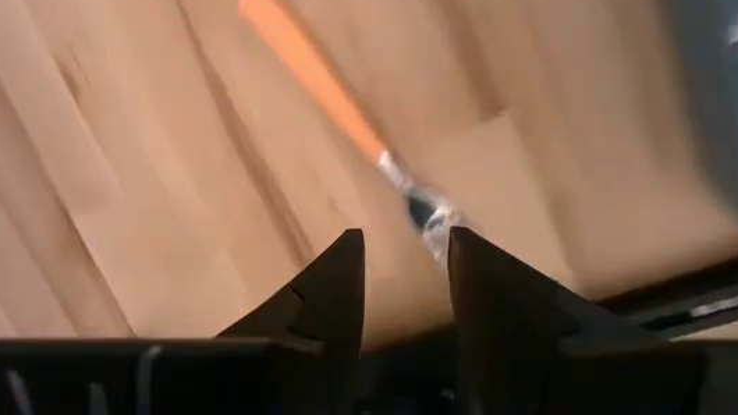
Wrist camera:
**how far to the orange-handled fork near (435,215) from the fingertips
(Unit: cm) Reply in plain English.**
The fingertips are 14.3 centimetres from the orange-handled fork near (435,215).

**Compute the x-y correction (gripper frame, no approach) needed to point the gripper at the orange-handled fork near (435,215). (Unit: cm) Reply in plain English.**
In gripper coordinates, pointing the fingers straight at the orange-handled fork near (435,215) calls for a shift of 2.6 centimetres right and 5.7 centimetres down.

